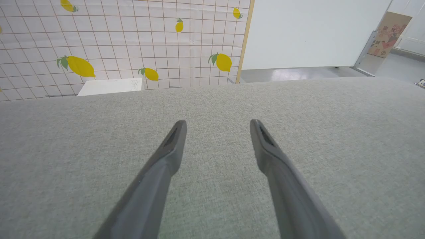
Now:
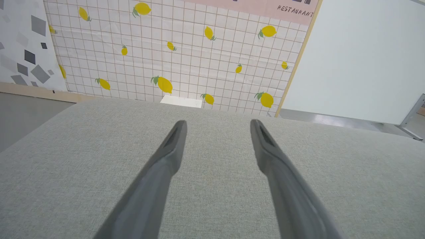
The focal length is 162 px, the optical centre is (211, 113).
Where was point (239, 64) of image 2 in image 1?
[179, 19]
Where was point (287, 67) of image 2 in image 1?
[240, 15]
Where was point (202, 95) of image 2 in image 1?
[140, 71]
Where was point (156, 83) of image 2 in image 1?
[66, 66]
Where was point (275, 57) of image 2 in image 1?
[224, 3]
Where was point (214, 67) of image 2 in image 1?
[145, 28]
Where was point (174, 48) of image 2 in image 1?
[75, 8]
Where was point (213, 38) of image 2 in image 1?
out of view
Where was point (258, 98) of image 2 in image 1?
[213, 62]
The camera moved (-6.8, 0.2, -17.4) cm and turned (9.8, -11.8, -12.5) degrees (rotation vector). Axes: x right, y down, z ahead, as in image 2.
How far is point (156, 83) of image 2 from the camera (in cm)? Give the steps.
In image 1: (66, 66)
Lens distortion: too large to triangulate
Estimated depth ≈ 89.7 cm
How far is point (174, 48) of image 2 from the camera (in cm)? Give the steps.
In image 1: (75, 8)
Lens distortion: too large to triangulate
Estimated depth ≈ 80.2 cm
